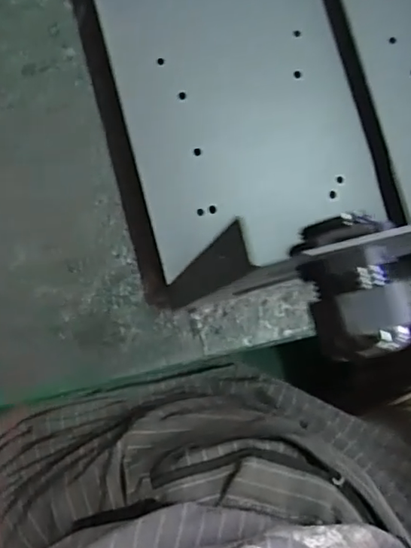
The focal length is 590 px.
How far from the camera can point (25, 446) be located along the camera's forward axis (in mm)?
449

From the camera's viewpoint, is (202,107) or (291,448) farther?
(291,448)

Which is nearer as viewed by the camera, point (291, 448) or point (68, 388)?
point (68, 388)

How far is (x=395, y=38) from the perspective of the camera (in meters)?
0.39

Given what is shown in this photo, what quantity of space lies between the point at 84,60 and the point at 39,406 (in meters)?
0.26

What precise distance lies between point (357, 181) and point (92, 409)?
266 millimetres

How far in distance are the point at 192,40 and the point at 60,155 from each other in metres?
0.11

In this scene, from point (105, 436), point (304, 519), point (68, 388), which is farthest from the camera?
point (105, 436)

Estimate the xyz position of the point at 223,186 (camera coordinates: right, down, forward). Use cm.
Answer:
(1.0, -5.4, 36.2)

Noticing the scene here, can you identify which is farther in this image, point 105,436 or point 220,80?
point 105,436

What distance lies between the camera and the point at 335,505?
39.4 centimetres

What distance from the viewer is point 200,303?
361 mm

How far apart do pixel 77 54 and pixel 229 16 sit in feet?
0.33

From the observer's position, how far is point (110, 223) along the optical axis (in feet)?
1.18

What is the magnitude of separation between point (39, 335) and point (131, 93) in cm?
15.6

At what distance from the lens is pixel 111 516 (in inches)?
15.03

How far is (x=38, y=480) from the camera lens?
42.6 centimetres

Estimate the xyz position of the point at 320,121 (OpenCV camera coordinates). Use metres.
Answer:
(0.071, -0.096, 0.374)

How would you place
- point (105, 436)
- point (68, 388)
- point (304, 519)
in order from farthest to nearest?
point (105, 436), point (304, 519), point (68, 388)

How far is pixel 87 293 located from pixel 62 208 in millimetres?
55

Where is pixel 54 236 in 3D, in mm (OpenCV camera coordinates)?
(-93, -23, 352)

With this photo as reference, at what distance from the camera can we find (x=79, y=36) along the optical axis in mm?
370

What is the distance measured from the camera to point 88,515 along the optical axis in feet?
1.28
